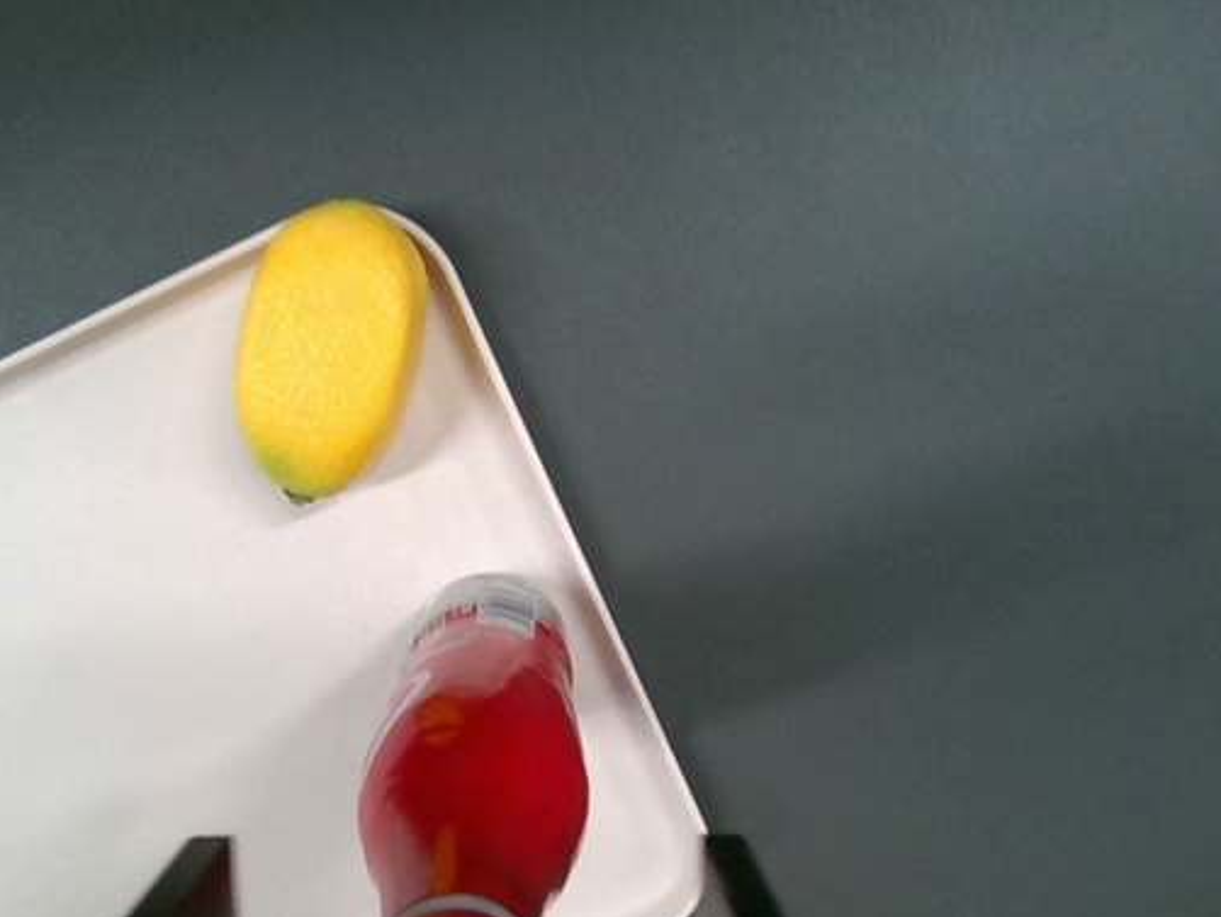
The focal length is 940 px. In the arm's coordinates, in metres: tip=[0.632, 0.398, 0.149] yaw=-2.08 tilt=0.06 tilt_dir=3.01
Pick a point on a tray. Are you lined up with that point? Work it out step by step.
Tray: at (42, 640)
Going straight down, the gripper lands at: (455, 865)
Gap right in the picture: about -0.143 m
Gap up in the picture: about -0.003 m
Picture right, in the arm's axes = (cos(yaw), sin(yaw)) = (cos(-2.08), sin(-2.08)) = (-0.487, -0.873)
Picture up, in the arm's axes = (-sin(yaw), cos(yaw)) = (0.873, -0.487)
Move = gap right * picture right + gap up * picture up = -0.143 * (-0.487, -0.873) + (-0.003) * (0.873, -0.487) = (0.067, 0.126) m
Goal = tip + move = (0.632, 0.398) + (0.067, 0.126) = (0.699, 0.524) m
Length of the move = sqrt(0.067^2 + 0.126^2) = 0.143 m
Lined up (within 0.02 m)? 0.143 >= 0.02, so no
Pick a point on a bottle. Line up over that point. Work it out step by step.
Bottle: at (473, 799)
Going straight down, the gripper lands at: (455, 865)
Gap right in the picture: about 0.003 m
Gap up in the picture: about 0.007 m
Picture right, in the arm's axes = (cos(yaw), sin(yaw)) = (cos(-2.08), sin(-2.08)) = (-0.487, -0.873)
Picture up, in the arm's axes = (-sin(yaw), cos(yaw)) = (0.873, -0.487)
Move = gap right * picture right + gap up * picture up = 0.003 * (-0.487, -0.873) + 0.007 * (0.873, -0.487) = (0.005, -0.006) m
Goal = tip + move = (0.632, 0.398) + (0.005, -0.006) = (0.637, 0.392) m
Length of the move = sqrt(0.005^2 + (-0.006)^2) = 0.008 m
Lined up before the move (within 0.02 m)? 0.008 < 0.02, so yes
